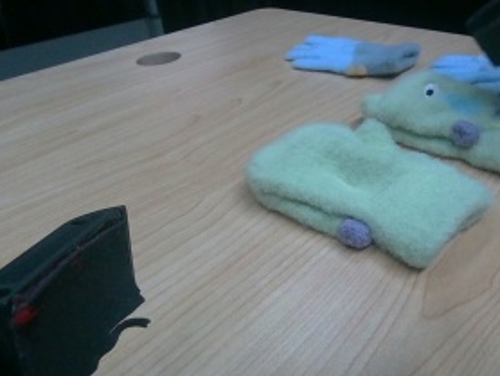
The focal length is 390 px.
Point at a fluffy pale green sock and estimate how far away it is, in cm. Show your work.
Position in the image: (333, 175)
Edges: (272, 142), (463, 229)
Apparent size = sqrt((463 - 272)^2 + (229 - 142)^2) = 210 px
Actual size: about 10.7 cm
Distance from the camera = focal length * actual size / apparent size = 390 * 10.7 / 210 = 19.9 cm
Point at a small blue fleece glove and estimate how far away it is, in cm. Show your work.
Position in the image: (339, 54)
Edges: (290, 52), (414, 63)
Apparent size = sqrt((414 - 290)^2 + (63 - 52)^2) = 124 px
Actual size: about 12.4 cm
Distance from the camera = focal length * actual size / apparent size = 390 * 12.4 / 124 = 39.0 cm
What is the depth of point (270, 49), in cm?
43.9
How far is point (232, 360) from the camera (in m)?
0.141
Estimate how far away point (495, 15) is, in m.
0.220
